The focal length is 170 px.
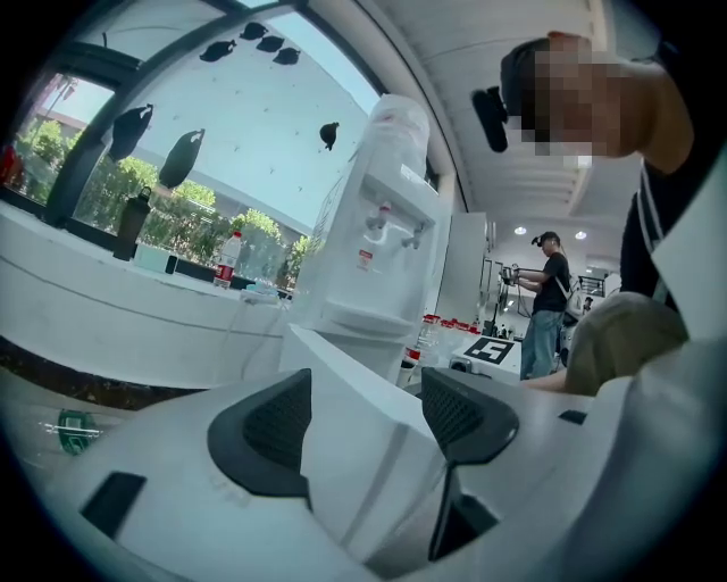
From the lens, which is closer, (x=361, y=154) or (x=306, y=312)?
(x=306, y=312)

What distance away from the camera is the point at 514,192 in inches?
84.33

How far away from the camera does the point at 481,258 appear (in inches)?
65.00

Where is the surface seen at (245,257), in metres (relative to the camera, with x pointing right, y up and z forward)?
(-0.577, 0.154, 0.713)

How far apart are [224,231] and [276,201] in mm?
298

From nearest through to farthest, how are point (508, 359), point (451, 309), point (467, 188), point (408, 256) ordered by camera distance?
point (508, 359), point (408, 256), point (451, 309), point (467, 188)

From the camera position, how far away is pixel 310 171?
86.3 centimetres

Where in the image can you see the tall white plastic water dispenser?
(381, 263)

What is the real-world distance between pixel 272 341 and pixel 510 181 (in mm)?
3528

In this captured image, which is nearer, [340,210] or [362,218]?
[340,210]

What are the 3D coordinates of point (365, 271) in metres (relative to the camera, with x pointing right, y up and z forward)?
(-0.004, 0.041, 0.377)

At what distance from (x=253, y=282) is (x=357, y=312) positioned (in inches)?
25.24

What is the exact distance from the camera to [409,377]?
0.782 meters

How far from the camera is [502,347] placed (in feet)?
0.590

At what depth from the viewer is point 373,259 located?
38.8cm

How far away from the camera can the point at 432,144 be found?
1.711 metres

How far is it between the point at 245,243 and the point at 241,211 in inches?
5.96

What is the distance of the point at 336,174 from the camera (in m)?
1.003
